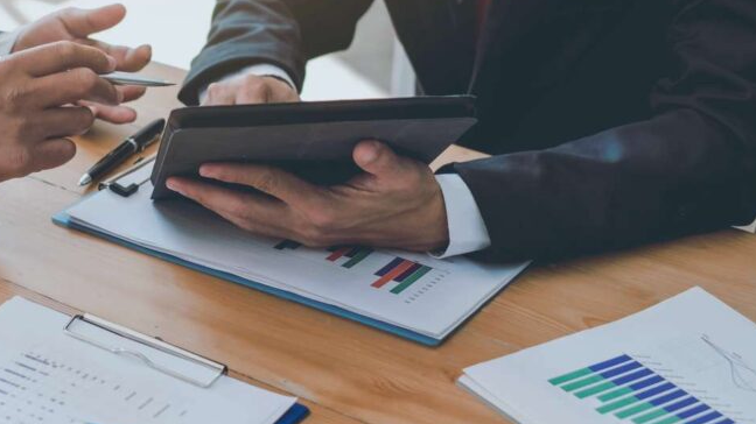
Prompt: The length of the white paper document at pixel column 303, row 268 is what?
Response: 0.33 metres

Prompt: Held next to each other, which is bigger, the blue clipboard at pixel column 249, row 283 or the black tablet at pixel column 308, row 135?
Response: the blue clipboard

